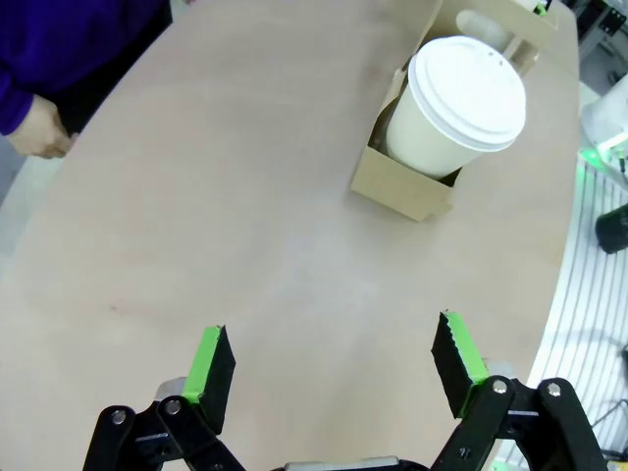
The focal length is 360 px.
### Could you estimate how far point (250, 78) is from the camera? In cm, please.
roughly 41.1 cm

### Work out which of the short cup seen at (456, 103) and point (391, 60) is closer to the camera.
the short cup seen at (456, 103)

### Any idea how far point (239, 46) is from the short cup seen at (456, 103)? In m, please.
roughly 0.344 m

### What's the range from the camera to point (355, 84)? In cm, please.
roughly 41.4 cm

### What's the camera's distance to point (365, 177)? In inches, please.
roughly 13.2 in

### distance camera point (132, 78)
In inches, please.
roughly 16.0 in

